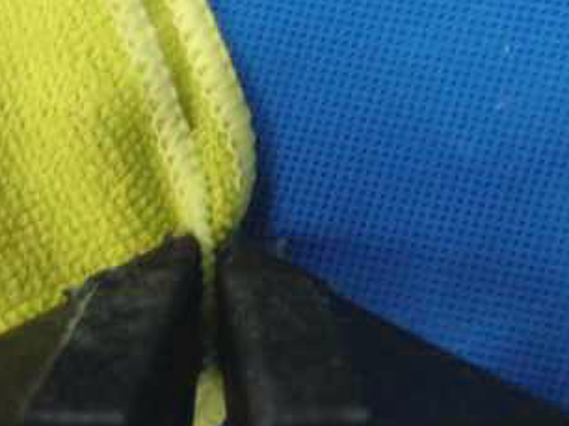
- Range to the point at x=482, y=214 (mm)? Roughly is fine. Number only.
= 154
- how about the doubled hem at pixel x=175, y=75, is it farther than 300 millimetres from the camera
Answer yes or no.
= No
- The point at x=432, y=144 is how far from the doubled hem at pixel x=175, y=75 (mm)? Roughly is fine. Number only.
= 34
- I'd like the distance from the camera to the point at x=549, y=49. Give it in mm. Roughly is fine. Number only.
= 154
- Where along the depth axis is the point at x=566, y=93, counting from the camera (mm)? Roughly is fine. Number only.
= 155
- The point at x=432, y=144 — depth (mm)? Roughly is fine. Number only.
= 154
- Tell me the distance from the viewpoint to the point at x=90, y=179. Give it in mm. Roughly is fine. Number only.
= 142
